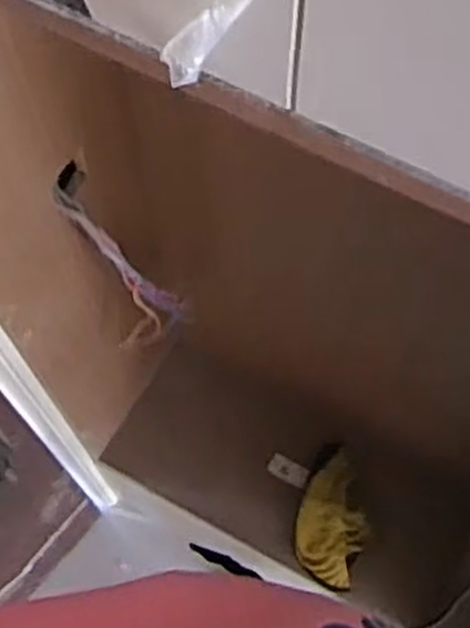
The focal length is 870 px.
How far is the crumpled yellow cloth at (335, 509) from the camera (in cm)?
171.7
